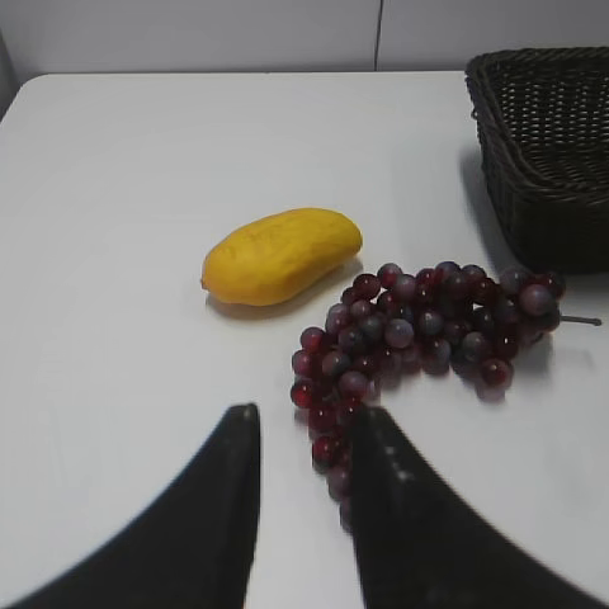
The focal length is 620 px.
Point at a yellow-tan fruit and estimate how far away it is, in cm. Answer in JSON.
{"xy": [281, 256], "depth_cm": 42.0}
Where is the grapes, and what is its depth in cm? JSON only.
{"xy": [418, 341], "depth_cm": 40.0}
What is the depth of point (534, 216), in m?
0.431
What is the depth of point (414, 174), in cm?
57.0
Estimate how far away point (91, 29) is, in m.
0.662
